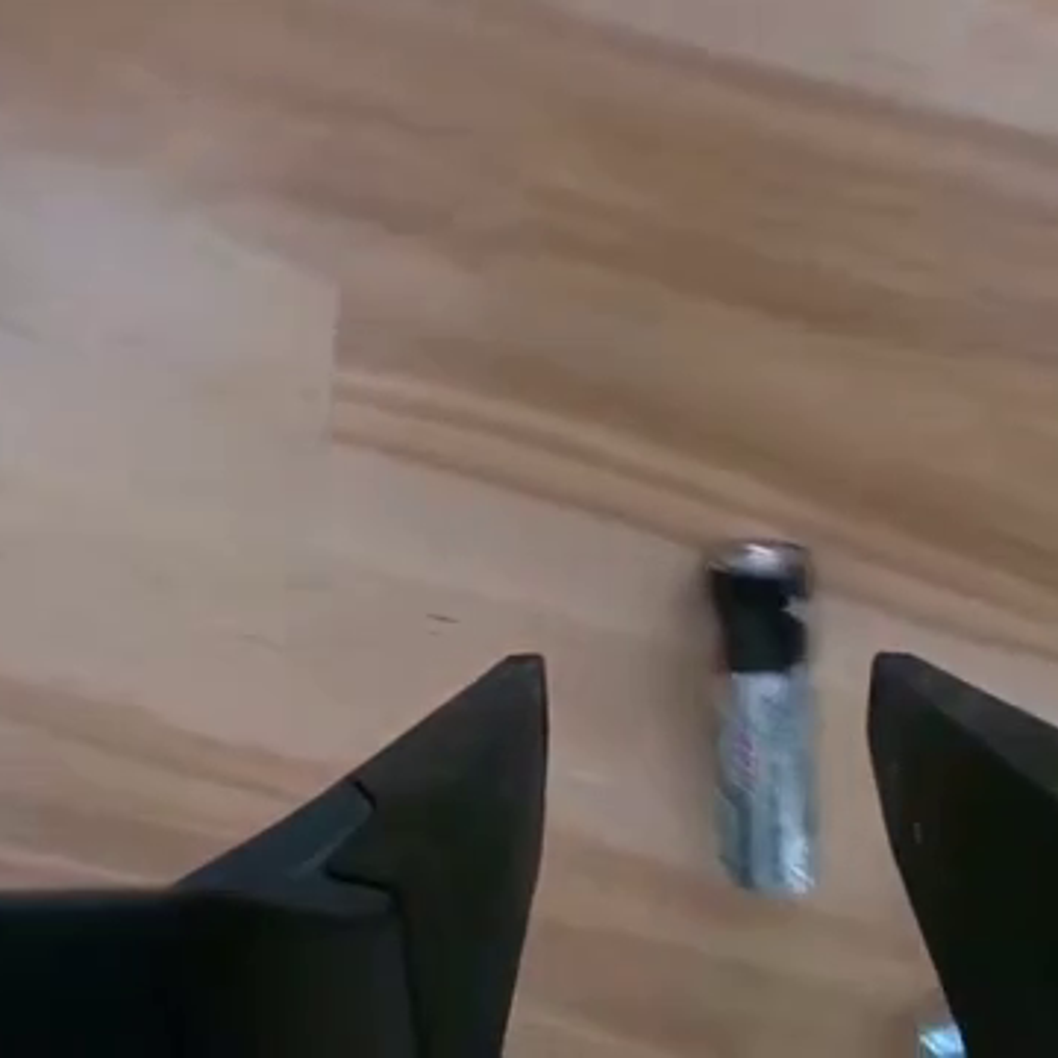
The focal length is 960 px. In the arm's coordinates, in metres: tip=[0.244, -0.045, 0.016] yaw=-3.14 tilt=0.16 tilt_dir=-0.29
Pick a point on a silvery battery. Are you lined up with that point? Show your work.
Silvery battery: pixel (753, 571)
Spot straight below the gripper: (733, 628)
Gap right in the picture ~ 0.002 m
Gap up in the picture ~ 0.007 m
Picture right, in the arm's axes = (cos(yaw), sin(yaw)) = (cos(-3.14), sin(-3.14)) = (-1.000, -0.002)
Picture up, in the arm's axes = (-sin(yaw), cos(yaw)) = (0.002, -1.000)
Move = gap right * picture right + gap up * picture up = 0.002 * (-1.000, -0.002) + 0.007 * (0.002, -1.000) = (-0.002, -0.007) m
Target = tip + move = (0.244, -0.045) + (-0.002, -0.007) = (0.242, -0.052) m
Distance to move = sqrt((-0.002)**2 + (-0.007)**2) = 0.007 m
Lined up (within 0.02 m)? 0.007 < 0.02, so yes
